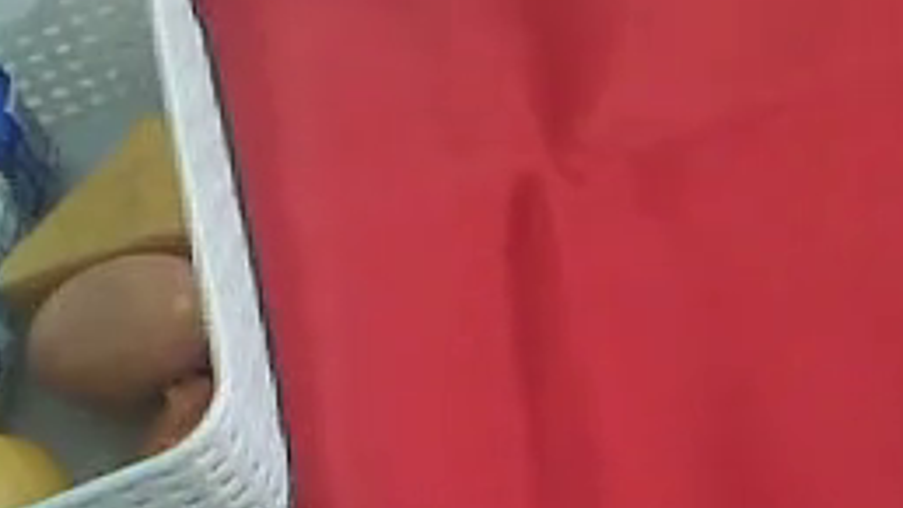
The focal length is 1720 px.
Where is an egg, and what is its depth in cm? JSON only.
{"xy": [117, 334], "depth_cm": 45.9}
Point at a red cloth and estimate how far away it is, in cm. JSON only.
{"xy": [848, 232], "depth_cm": 44.9}
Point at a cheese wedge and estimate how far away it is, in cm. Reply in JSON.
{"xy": [124, 211], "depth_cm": 48.2}
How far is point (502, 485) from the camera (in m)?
0.423
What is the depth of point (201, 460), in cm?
37.6
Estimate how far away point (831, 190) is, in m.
0.458
